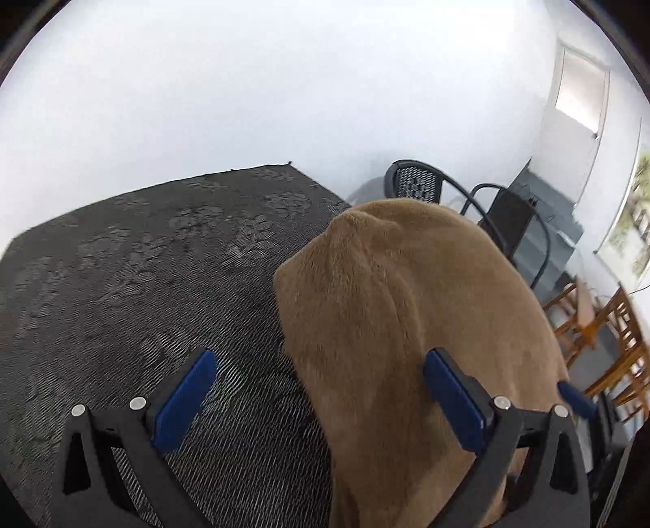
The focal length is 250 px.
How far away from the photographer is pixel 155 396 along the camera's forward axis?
68 millimetres

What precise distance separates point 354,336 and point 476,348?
7.4 cm

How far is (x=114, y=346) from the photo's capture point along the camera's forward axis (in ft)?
0.55

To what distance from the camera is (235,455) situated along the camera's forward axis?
0.443 ft

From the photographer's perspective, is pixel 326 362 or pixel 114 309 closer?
pixel 326 362

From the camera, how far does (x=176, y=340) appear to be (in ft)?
0.63

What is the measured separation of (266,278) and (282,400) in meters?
0.14

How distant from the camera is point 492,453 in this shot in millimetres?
39

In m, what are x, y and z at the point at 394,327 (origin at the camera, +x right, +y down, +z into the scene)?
(0.039, 0.028, 0.125)

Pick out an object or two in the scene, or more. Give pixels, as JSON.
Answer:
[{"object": "dark tablecloth", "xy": [142, 284]}, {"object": "bright window", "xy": [581, 94]}, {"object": "bench", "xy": [142, 264]}]

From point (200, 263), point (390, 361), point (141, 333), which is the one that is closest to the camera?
point (390, 361)

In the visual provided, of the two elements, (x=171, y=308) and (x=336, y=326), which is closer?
(x=336, y=326)

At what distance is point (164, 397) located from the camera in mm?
68

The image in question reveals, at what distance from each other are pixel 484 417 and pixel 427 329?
0.07 meters

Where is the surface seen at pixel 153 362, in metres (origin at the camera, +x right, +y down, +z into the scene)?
(-0.144, 0.076, 0.170)

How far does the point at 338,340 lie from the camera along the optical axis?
13.2cm

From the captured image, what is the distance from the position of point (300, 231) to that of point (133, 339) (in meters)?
0.26

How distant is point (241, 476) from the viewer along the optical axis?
0.12m
